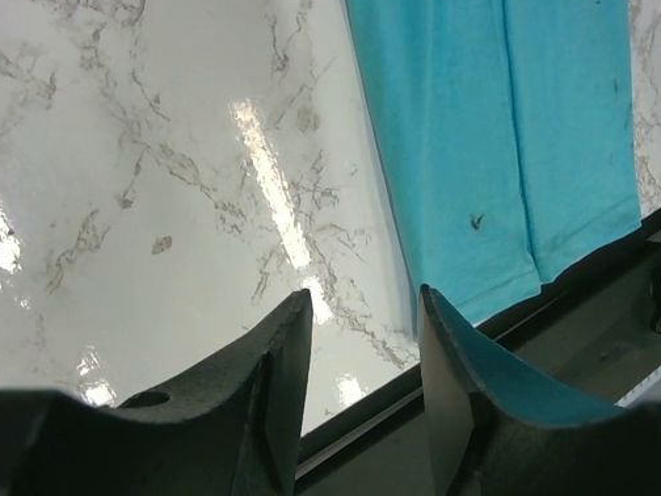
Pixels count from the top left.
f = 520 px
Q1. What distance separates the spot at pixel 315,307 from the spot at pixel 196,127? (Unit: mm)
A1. 114

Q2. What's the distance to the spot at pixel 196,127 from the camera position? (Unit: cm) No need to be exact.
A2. 24

